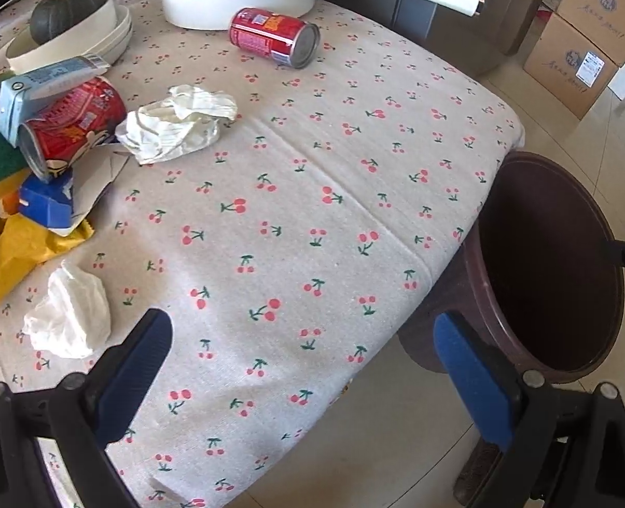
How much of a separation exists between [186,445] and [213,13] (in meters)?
0.393

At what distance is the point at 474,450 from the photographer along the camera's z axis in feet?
1.354

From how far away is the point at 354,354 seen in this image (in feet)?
0.569

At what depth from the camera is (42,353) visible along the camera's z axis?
0.515 ft

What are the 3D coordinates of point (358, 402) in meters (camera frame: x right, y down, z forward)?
(0.071, 0.230, 0.450)

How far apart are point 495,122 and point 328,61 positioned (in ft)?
0.622

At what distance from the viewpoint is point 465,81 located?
302 mm

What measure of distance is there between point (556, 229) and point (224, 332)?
0.433 m

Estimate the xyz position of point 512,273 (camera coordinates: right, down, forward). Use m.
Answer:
(0.334, 0.039, 0.457)

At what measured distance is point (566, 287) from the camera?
350 mm

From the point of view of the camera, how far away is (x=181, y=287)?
184 millimetres

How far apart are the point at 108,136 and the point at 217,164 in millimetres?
93

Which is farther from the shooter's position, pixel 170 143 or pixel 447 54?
pixel 447 54

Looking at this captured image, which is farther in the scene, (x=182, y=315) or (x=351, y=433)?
(x=351, y=433)

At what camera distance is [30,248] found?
16.4 centimetres

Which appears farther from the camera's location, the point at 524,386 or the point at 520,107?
the point at 520,107

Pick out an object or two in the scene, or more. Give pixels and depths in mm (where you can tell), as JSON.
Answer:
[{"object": "dark squash", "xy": [67, 16], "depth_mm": 188}, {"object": "red can", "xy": [275, 37], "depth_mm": 246}, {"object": "cherry-print table", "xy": [295, 187], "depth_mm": 217}, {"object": "yellow wrapper", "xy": [23, 254]}, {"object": "crumpled white tissue", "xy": [69, 312], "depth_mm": 147}, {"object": "blue carton", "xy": [48, 201], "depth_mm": 165}]

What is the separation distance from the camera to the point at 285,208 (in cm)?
20.9
